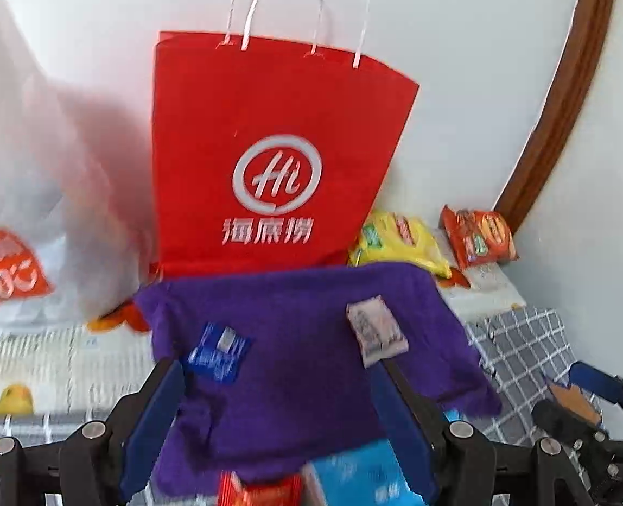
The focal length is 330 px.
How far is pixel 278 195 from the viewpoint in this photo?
318 mm

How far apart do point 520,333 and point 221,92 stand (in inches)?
21.14

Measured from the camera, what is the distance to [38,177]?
16.8 centimetres

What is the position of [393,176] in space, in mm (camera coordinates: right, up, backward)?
(131, 122, -512)

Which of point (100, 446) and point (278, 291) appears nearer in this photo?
point (100, 446)

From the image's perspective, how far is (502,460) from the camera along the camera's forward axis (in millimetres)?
64

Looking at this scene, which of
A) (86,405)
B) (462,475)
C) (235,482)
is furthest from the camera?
(86,405)

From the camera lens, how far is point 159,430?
0.078m

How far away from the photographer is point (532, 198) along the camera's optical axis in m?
0.620

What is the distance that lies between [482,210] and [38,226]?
765mm

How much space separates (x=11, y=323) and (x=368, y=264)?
433 mm

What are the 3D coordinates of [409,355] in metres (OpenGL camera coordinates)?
(0.119, -0.119, -0.373)

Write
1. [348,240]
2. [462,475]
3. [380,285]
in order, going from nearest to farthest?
[462,475]
[348,240]
[380,285]

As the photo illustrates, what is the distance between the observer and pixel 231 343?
1.024 ft

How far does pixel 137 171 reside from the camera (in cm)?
34.1

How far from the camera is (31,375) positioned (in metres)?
0.227

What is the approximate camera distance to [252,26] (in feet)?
0.944

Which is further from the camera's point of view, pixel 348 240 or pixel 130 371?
pixel 348 240

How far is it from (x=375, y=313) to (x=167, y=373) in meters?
0.322

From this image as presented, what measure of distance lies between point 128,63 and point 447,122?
0.452 m

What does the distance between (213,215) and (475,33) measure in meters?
0.451

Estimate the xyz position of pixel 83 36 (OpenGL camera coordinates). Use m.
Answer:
(-0.210, 0.218, -0.215)
